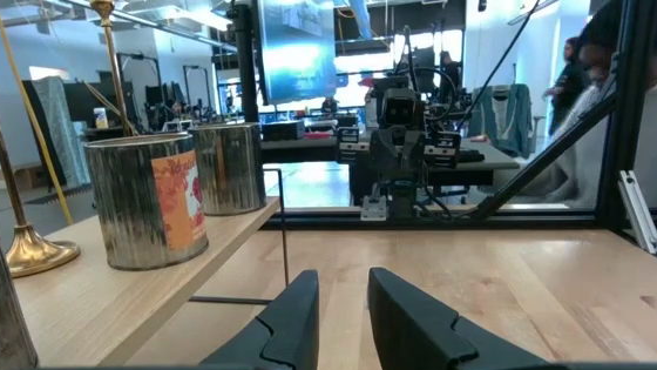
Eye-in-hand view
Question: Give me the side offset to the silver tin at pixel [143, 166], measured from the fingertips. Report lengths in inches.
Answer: left: 4.6

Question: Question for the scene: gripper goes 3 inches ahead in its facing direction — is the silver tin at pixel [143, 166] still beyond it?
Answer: yes

